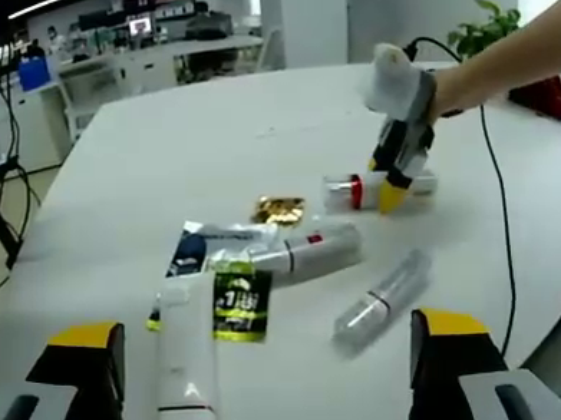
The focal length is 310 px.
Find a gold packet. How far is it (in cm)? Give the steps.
Position in the image: (274, 211)
Endpoints: (256, 210), (303, 212)
Size in pixels = √((303 - 256)² + (212 - 210)²) = 47 px
Real size ≈ 6.4 cm
Depth = focal length × real size / size in pixels = 310 × 6.4 / 47 = 42.2 cm
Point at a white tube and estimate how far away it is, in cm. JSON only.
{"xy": [185, 298], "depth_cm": 27.3}
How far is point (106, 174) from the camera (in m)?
0.544
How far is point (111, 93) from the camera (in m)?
1.744
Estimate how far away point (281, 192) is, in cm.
44.8
